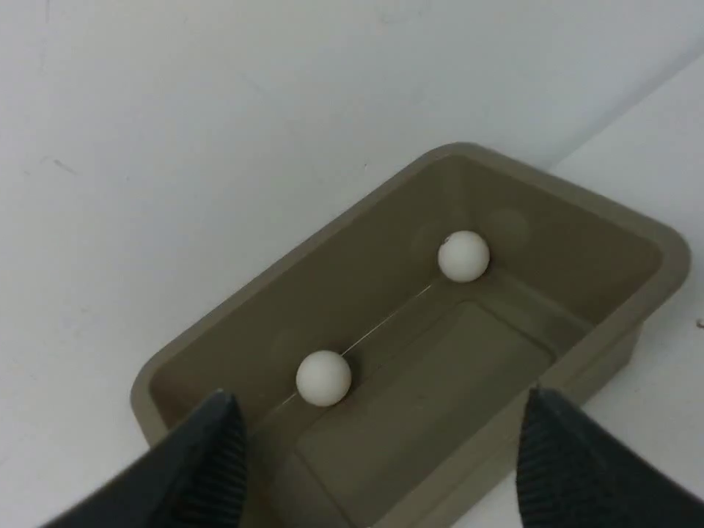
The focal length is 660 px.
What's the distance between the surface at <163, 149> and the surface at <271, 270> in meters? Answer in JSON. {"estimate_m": 0.11}
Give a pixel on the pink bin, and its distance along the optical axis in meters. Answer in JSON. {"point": null, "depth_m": null}
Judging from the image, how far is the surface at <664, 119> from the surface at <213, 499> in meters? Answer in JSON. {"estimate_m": 0.64}
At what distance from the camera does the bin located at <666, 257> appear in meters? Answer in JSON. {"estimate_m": 0.37}
